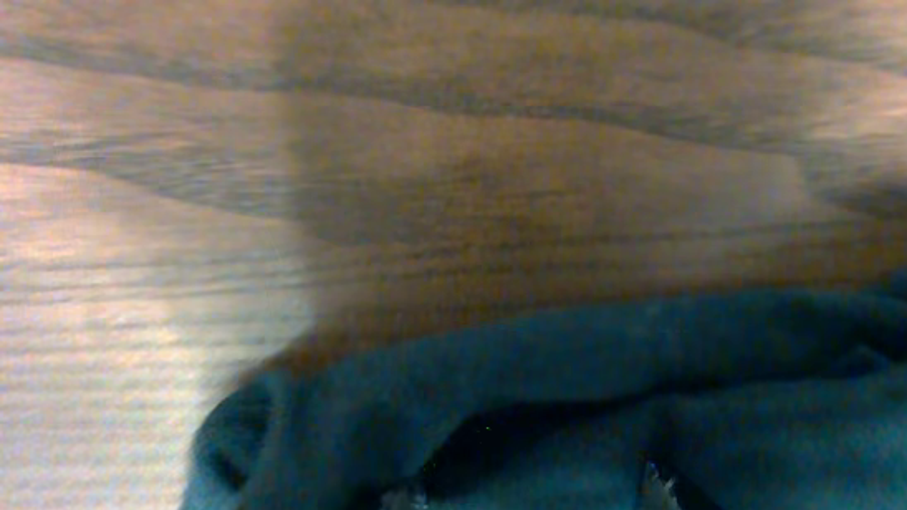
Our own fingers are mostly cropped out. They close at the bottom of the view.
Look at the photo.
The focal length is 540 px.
### Is the pointing axis of your fingers within 3 cm of the cloth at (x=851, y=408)? Yes or no?
No.

